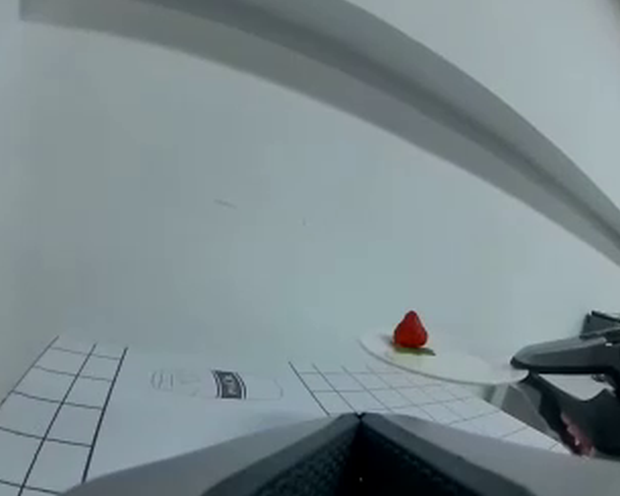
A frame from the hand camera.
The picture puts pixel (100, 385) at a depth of 0.376 meters.
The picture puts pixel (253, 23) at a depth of 0.554 meters.
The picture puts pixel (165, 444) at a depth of 0.299 meters.
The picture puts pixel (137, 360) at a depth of 0.477 meters.
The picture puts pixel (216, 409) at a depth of 0.391 meters.
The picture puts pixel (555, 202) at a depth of 0.856 meters.
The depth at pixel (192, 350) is 0.567 meters.
